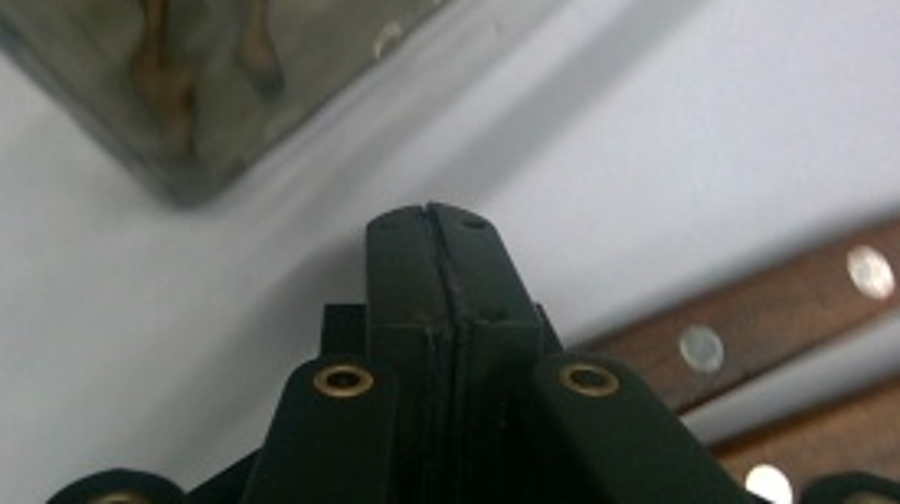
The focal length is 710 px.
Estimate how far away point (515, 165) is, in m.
0.12
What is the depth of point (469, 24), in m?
0.13
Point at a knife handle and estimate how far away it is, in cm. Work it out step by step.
Pixel: (738, 328)
Edge pixels: (746, 280), (779, 362)
Apparent span = sqrt((779 - 746)^2 + (362 - 280)^2) = 88 px
True span ≈ 1.3 cm
Depth = focal length * true span / apparent span = 710 * 1.3 / 88 = 10.5 cm
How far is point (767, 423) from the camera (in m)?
0.10
